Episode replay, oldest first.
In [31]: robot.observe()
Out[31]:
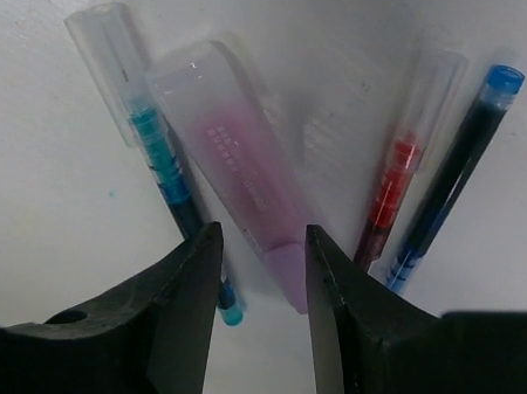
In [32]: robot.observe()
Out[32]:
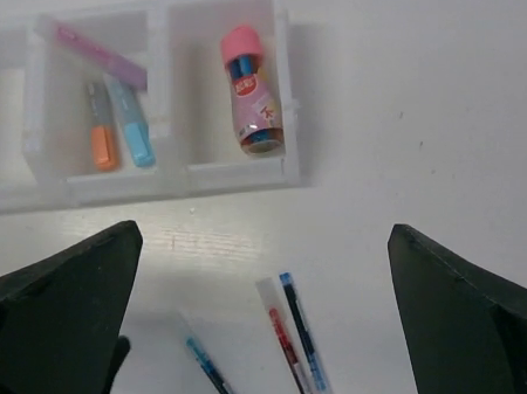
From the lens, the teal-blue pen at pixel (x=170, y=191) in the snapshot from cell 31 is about 15.4 cm away.
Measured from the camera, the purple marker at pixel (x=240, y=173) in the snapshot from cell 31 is 14.8 cm away.
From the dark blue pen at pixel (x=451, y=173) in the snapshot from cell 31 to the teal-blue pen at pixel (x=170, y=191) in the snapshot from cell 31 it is 9.5 cm.
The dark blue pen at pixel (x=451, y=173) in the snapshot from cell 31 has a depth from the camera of 15.5 cm.
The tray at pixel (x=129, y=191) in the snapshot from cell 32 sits 45.2 cm from the camera.
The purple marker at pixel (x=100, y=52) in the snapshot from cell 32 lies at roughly 45.6 cm from the camera.
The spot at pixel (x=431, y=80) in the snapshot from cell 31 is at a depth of 13.6 cm.
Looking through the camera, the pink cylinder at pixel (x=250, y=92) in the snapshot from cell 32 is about 43.7 cm away.
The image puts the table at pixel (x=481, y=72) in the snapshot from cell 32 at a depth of 45.8 cm.
